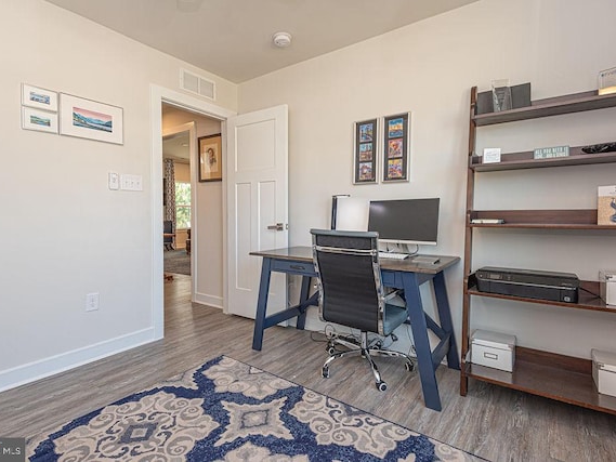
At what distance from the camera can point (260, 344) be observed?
2.63 meters

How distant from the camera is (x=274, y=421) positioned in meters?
1.70

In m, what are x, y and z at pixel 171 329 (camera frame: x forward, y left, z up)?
(3.09, 1.29, -0.93)

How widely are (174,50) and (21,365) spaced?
2629mm

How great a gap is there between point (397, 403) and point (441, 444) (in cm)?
37

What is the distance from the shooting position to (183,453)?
57.4 inches

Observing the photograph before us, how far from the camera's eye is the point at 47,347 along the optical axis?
218 centimetres

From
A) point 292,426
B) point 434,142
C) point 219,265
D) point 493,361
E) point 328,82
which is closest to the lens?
point 292,426

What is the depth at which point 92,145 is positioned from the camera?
239 cm

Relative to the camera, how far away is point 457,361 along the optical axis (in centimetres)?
236

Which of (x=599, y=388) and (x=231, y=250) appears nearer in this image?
(x=599, y=388)

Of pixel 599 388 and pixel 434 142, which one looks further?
pixel 434 142

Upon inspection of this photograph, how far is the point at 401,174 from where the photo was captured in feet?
8.53

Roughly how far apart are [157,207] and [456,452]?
2.65m

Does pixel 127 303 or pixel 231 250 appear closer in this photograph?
pixel 127 303

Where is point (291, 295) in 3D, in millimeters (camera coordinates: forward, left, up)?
(3309, 166, -647)

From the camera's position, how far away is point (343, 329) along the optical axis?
297cm

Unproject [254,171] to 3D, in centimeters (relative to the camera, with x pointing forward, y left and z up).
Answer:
(329, 53, 59)

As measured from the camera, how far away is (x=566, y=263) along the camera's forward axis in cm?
203

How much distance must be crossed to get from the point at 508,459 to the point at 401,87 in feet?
7.84

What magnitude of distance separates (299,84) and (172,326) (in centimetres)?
262

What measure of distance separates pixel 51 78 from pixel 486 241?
312cm

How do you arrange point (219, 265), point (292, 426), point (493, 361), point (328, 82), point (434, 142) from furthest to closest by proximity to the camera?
point (219, 265) > point (328, 82) > point (434, 142) > point (493, 361) > point (292, 426)
